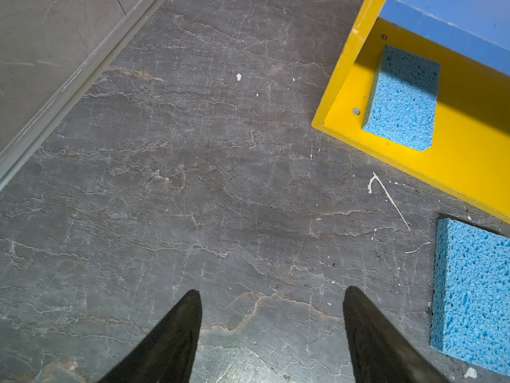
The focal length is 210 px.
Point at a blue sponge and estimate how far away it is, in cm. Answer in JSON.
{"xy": [400, 115], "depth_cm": 24.7}
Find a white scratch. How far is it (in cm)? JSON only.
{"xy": [373, 172], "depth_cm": 25.2}
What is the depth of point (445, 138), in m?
0.259
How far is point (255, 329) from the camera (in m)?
0.196
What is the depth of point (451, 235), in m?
0.222
